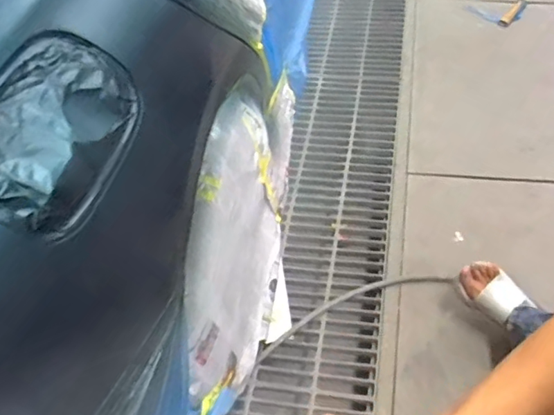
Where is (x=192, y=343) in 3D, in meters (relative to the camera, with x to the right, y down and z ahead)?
(-0.138, 0.224, 0.920)

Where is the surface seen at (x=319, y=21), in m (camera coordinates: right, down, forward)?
(0.165, -0.722, 2.036)

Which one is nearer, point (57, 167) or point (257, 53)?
point (57, 167)

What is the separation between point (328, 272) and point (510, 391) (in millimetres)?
1086

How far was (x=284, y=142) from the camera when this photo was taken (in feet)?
4.990

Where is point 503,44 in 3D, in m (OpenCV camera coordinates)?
(0.841, -0.605, 1.893)

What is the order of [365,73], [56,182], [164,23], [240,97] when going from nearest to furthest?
[56,182], [164,23], [240,97], [365,73]

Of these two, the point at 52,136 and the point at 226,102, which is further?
the point at 226,102

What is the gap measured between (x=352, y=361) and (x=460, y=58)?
1172mm

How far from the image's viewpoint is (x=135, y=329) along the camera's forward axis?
81.1 centimetres

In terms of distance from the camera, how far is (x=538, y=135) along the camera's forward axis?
1.644 metres

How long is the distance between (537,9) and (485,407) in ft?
6.594

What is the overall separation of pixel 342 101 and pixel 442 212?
0.569 meters

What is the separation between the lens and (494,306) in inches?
48.02

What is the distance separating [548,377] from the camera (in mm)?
395

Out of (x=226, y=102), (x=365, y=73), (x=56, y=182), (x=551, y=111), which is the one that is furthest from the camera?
(x=365, y=73)

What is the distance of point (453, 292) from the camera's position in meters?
1.323

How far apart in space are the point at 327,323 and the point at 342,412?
0.225m

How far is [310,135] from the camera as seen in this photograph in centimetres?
177.0

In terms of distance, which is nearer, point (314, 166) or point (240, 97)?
point (240, 97)

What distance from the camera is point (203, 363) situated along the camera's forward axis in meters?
0.965

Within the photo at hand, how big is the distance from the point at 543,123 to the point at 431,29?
1.945 ft

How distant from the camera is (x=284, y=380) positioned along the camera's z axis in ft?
4.352
